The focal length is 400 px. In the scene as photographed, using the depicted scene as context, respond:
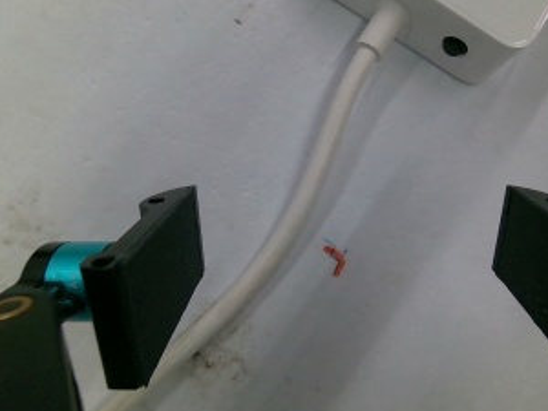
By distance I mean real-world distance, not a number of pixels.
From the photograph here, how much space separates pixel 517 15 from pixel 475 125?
1.56 inches

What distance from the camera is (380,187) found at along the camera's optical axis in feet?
0.465

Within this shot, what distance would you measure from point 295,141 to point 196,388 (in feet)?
0.300

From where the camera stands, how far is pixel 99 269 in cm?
7.0

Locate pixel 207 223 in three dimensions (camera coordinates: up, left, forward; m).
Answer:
(-0.006, 0.023, 0.141)

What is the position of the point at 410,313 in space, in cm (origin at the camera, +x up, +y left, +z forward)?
(-3.9, -4.9, 13.8)

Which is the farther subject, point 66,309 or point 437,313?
point 437,313

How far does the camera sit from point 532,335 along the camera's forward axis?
0.137 metres

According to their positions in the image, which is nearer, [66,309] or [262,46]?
[66,309]

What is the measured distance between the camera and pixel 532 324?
0.137 metres

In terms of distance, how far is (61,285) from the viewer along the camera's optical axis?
0.261 ft

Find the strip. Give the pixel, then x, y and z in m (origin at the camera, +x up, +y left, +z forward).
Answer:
[475, 22], at (0.057, -0.062, 0.116)

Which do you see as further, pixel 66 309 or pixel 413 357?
pixel 413 357

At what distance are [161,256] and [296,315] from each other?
0.068 meters

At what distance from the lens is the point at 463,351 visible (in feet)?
0.449

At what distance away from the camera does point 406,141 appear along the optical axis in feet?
0.469

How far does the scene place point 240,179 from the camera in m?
0.142

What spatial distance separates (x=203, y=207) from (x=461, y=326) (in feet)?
0.334
